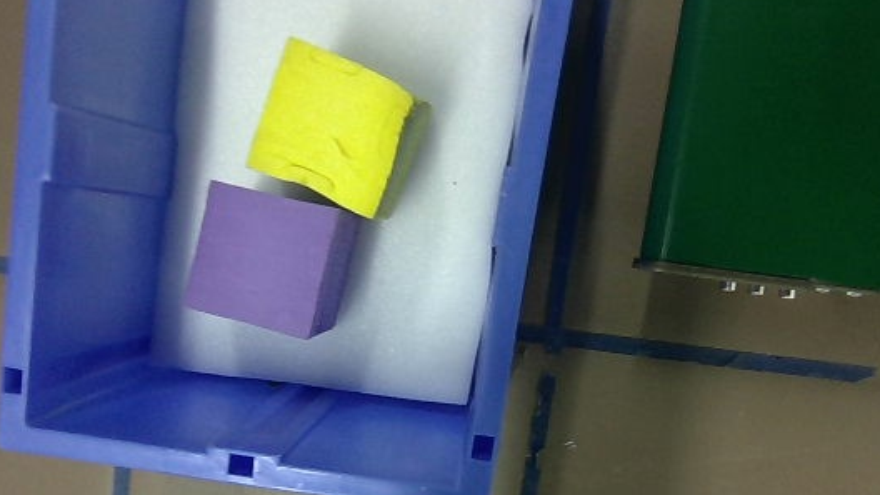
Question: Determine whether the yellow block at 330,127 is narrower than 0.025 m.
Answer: No.

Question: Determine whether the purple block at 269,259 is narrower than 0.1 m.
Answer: Yes.

